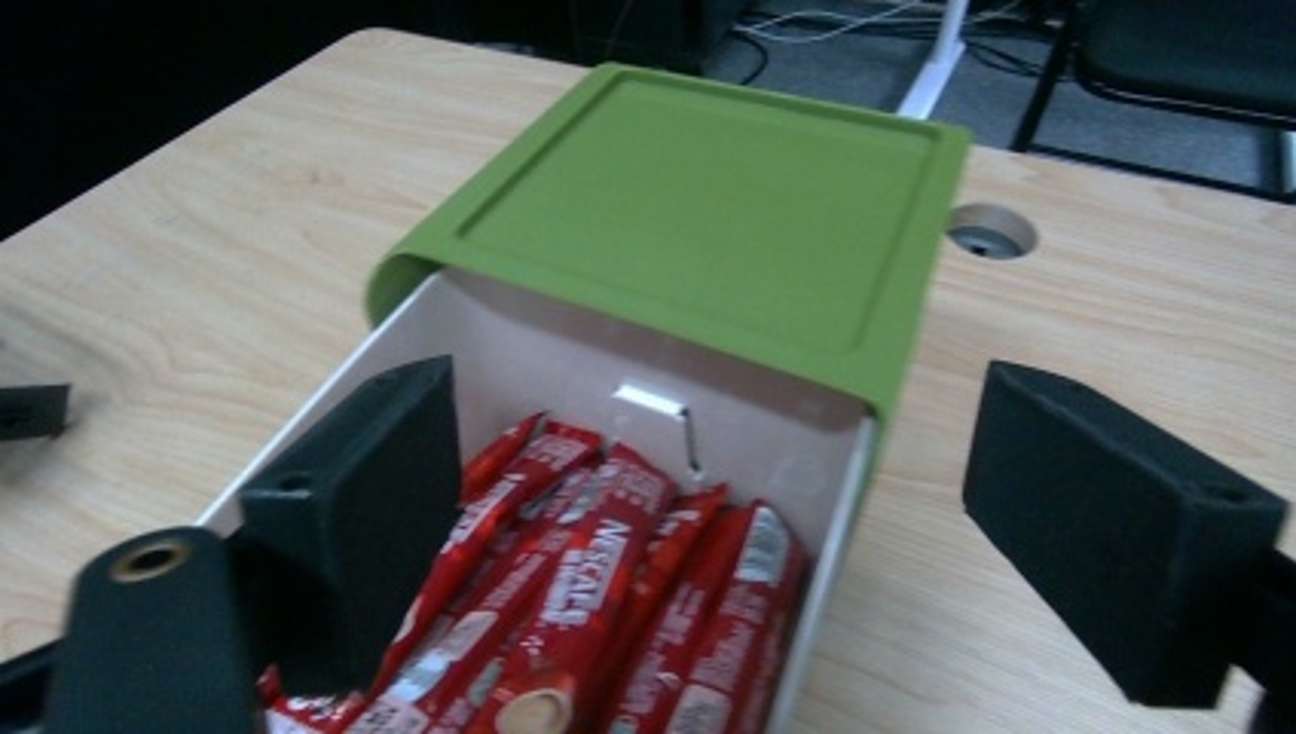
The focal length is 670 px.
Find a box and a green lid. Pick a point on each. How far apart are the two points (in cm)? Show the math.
Box: pixel (664, 279), depth ≈ 17.8 cm
Green lid: pixel (716, 209), depth ≈ 19.8 cm
Difference across the image ≈ 2.8 cm
Depth difference = 19.8 - 17.8 = 2.0 cm
Straight-line distance = sqrt(difference across the image^2 + depth difference^2) = sqrt(2.8^2 + 2.0^2) = 3.4 cm
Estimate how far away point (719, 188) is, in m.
0.20
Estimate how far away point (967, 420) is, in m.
0.29
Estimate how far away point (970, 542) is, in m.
0.26
